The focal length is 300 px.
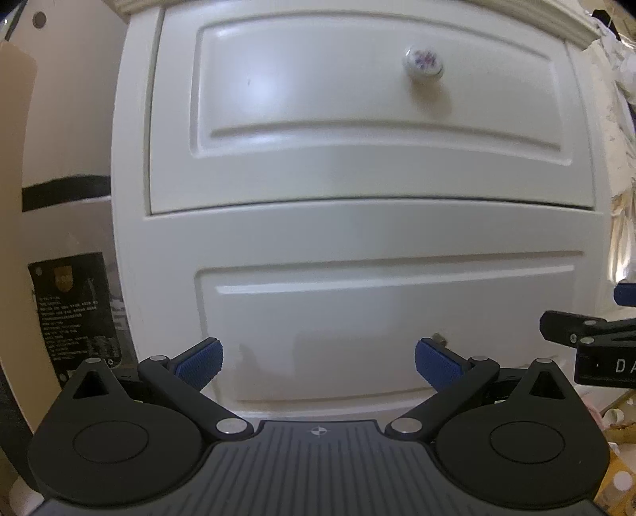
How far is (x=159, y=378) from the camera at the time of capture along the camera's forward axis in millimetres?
80

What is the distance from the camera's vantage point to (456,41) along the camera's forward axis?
164 mm

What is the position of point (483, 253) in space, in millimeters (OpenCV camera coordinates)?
(115, -11, 184)

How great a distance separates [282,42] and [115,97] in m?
0.134

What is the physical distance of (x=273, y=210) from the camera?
17.6 cm

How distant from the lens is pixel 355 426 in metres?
0.062

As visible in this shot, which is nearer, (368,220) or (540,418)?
(540,418)

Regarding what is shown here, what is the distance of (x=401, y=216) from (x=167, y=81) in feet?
0.639

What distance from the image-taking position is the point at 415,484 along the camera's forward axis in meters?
0.042

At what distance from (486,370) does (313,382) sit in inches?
5.28

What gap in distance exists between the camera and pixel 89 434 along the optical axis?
0.147ft

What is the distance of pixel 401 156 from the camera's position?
0.599ft

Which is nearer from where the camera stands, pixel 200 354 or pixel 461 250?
pixel 200 354

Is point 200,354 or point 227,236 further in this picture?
point 227,236

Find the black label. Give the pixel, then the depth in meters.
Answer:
(76, 314), 0.301 meters

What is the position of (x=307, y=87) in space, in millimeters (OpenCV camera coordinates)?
(-7, -121, 173)

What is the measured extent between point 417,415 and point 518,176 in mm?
209

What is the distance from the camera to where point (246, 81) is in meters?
0.171
